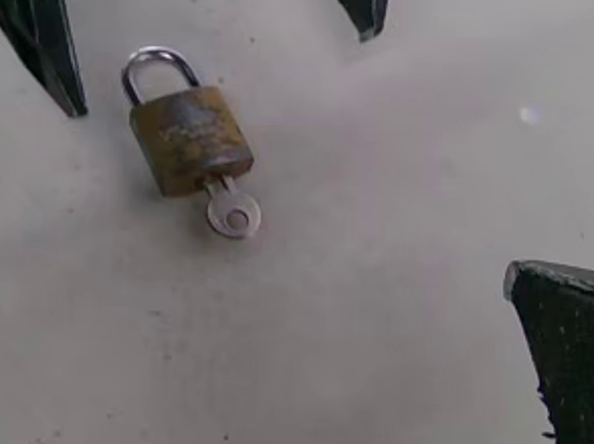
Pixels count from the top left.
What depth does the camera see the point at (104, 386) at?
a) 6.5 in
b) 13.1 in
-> a
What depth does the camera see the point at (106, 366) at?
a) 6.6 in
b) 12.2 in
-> a
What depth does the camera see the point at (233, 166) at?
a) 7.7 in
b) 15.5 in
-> a
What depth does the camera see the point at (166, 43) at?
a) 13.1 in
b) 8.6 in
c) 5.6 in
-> b
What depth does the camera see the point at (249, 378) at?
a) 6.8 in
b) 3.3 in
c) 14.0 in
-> a
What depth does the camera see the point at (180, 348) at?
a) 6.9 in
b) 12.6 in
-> a
